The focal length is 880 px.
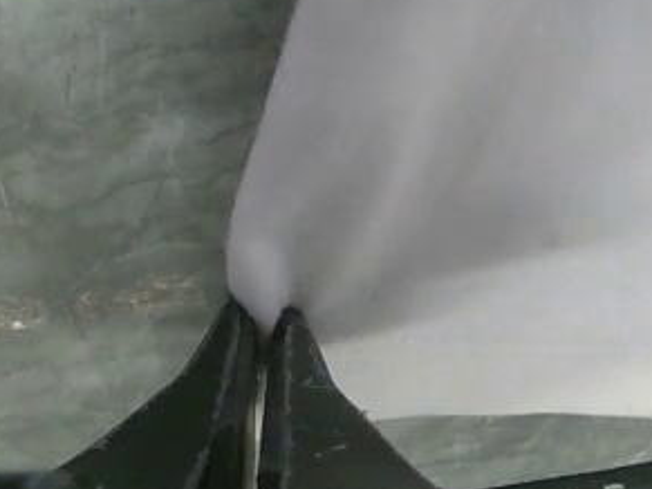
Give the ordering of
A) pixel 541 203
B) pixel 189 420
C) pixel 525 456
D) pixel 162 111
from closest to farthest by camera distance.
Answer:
1. pixel 189 420
2. pixel 162 111
3. pixel 541 203
4. pixel 525 456

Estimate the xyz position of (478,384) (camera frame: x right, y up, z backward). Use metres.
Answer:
(0.030, -0.027, -0.172)

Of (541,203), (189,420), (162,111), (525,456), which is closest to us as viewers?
(189,420)

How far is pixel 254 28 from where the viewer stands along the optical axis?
112mm

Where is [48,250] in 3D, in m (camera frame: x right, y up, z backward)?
(-0.043, -0.001, -0.134)

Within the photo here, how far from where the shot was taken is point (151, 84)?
0.379ft

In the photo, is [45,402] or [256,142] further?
[45,402]

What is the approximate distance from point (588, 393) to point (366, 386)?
47 millimetres

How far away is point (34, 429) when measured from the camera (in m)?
0.165

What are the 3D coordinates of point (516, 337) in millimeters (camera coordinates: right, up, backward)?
(36, -17, -165)

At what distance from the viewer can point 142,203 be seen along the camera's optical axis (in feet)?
0.427

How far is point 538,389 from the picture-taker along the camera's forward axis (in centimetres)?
17.6

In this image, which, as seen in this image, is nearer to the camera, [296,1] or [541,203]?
[296,1]

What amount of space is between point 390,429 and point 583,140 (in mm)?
79

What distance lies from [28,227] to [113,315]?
2.4 centimetres

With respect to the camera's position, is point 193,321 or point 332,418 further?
point 193,321

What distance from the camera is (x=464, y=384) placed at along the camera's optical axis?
172 millimetres

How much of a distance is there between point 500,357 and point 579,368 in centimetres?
1.8

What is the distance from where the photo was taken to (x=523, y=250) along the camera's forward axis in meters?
0.148

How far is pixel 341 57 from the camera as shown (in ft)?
0.384

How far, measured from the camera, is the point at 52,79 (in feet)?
0.369

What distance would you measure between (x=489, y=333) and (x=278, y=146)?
61 mm

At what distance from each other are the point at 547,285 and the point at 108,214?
7.7 cm
